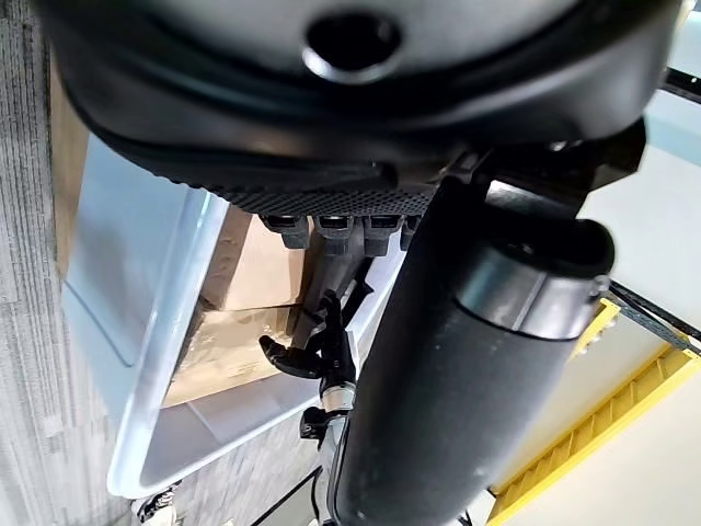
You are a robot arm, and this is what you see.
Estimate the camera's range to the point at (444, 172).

approx. 58 millimeters

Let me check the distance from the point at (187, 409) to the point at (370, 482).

approx. 498 millimeters

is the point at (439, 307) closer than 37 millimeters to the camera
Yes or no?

no

